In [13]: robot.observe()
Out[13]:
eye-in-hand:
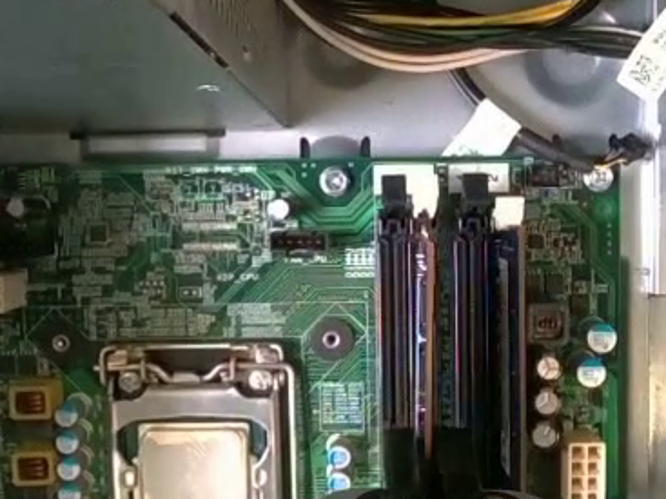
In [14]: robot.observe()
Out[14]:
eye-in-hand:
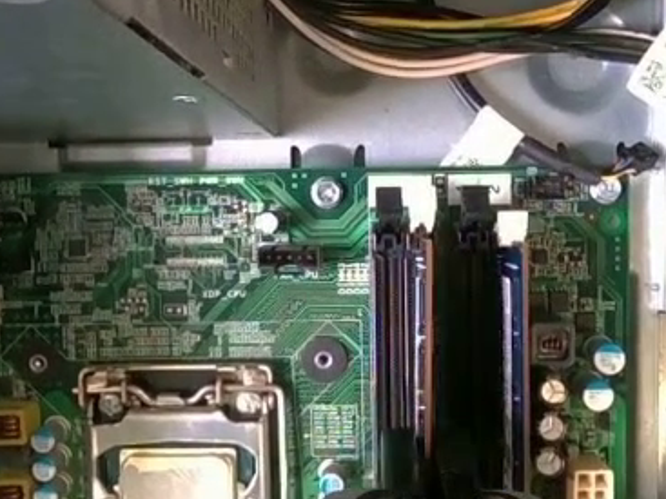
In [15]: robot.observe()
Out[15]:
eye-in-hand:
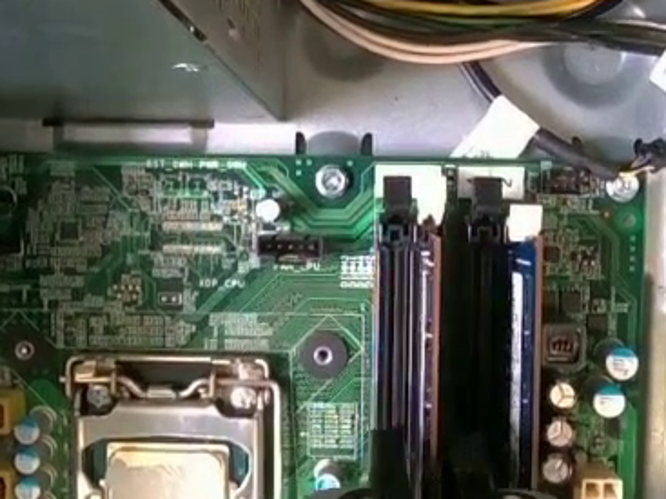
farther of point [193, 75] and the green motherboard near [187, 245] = the green motherboard near [187, 245]
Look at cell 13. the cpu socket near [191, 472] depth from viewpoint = 20 cm
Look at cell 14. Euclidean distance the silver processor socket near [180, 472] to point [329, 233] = 7 cm
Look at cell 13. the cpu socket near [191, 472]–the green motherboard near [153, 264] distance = 6 cm
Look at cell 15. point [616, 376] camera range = 17 cm
